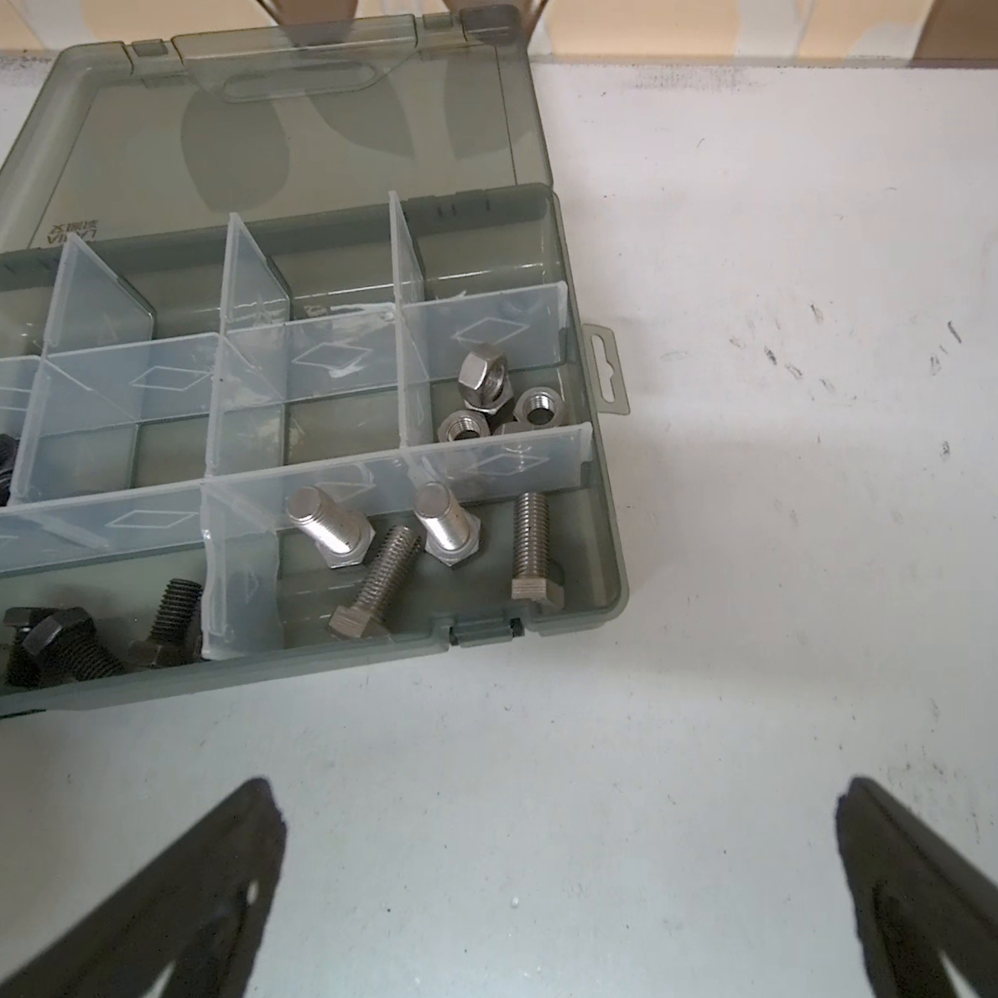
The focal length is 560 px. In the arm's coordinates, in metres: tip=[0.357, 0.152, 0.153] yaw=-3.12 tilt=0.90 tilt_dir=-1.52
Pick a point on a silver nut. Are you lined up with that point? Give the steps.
Silver nut: pixel (459, 421)
Going straight down, the gripper lands at: (562, 797)
Offset right in the image ≈ -0.050 m
Offset up in the image ≈ 0.150 m
Image right, in the arm's axes = (cos(yaw), sin(yaw)) = (cos(-3.12), sin(-3.12)) = (-1.000, -0.022)
Image up, in the arm's axes = (-sin(yaw), cos(yaw)) = (0.022, -1.000)
Move = offset right × image right + offset up × image up = -0.050 × (-1.000, -0.022) + 0.150 × (0.022, -1.000) = (0.053, -0.149) m
Target = tip + move = (0.357, 0.152) + (0.053, -0.149) = (0.410, 0.003) m
Length of the move = √(0.053² + (-0.149)²) = 0.158 m
Lined up (within 0.02 m)? 0.158 ≥ 0.02, so no
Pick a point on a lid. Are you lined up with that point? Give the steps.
Lid: pixel (263, 123)
Going straight down, the gripper lands at: (562, 797)
Offset right in the image ≈ -0.197 m
Offset up in the image ≈ 0.366 m
Image right, in the arm's axes = (cos(yaw), sin(yaw)) = (cos(-3.12), sin(-3.12)) = (-1.000, -0.022)
Image up, in the arm's axes = (-sin(yaw), cos(yaw)) = (0.022, -1.000)
Move = offset right × image right + offset up × image up = -0.197 × (-1.000, -0.022) + 0.366 × (0.022, -1.000) = (0.205, -0.362) m
Target = tip + move = (0.357, 0.152) + (0.205, -0.362) = (0.562, -0.210) m
Length of the move = √(0.205² + (-0.362)²) = 0.416 m
Lined up (within 0.02 m)? 0.416 ≥ 0.02, so no
